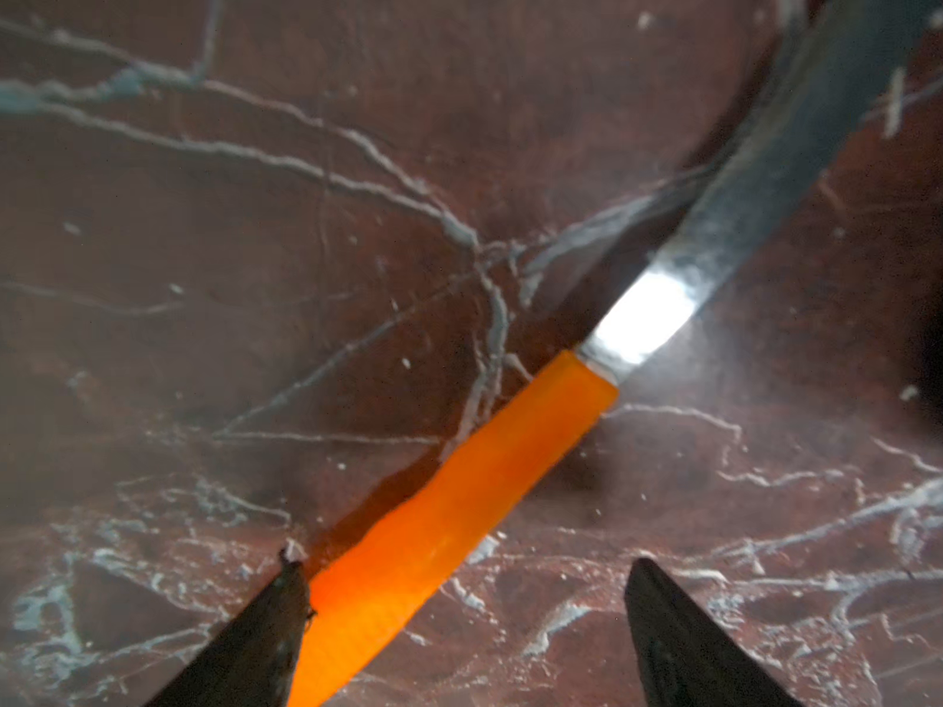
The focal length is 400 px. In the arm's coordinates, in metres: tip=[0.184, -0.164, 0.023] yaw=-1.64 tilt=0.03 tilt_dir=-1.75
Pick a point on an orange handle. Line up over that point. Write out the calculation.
Orange handle: pixel (376, 585)
Where the gripper would land: (467, 530)
Offset right in the picture ≈ -0.020 m
Offset up in the picture ≈ 0.005 m (measured parallel to the ground, though from here the point appears below the landing spot)
Picture right, in the arm's axes = (cos(yaw), sin(yaw)) = (cos(-1.64), sin(-1.64)) = (-0.069, -0.998)
Picture up, in the arm's axes = (-sin(yaw), cos(yaw)) = (0.998, -0.069)
Move = offset right × picture right + offset up × picture up = -0.020 × (-0.069, -0.998) + 0.005 × (0.998, -0.069) = (0.006, 0.020) m
Goal = tip + move = (0.184, -0.164) + (0.006, 0.020) = (0.190, -0.144) m
Distance to move = √(0.006² + 0.020²) = 0.021 m
Lined up before moving (within 0.02 m)? 0.021 ≥ 0.02, so no
